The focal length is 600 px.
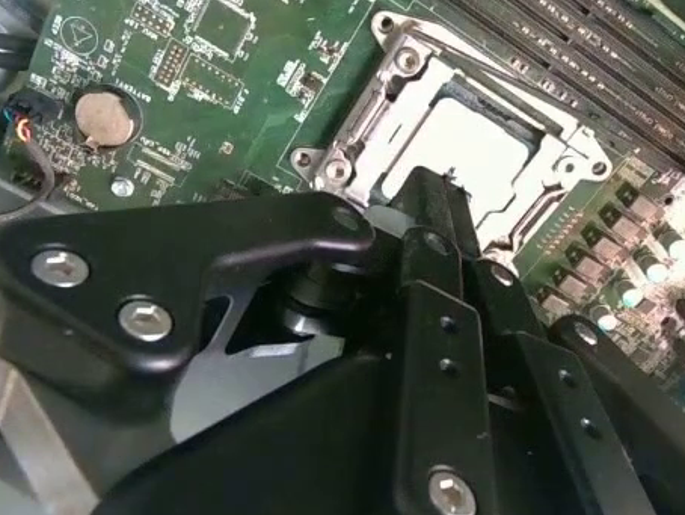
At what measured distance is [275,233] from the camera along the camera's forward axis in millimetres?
99

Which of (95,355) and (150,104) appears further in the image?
(150,104)

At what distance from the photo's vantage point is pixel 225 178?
231 mm

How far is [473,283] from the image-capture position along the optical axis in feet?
0.39

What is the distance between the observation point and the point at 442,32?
0.20 meters

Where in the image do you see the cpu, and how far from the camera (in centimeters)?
(480,147), 20.9 centimeters

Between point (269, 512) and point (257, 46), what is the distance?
0.577 feet

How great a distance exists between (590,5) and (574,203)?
7.3cm

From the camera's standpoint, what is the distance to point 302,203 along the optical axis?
4.32 inches

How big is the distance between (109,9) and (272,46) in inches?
2.18

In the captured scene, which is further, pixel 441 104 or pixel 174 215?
pixel 441 104

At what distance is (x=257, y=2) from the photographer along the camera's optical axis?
0.20m

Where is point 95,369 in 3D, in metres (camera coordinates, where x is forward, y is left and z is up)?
(0.068, 0.027, -0.012)

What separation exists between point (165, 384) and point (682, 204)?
0.720ft

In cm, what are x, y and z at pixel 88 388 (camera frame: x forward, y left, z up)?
(6.9, 2.8, -1.5)

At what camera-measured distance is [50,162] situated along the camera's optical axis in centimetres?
23.3

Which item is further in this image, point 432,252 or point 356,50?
point 356,50

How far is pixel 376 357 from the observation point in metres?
0.09
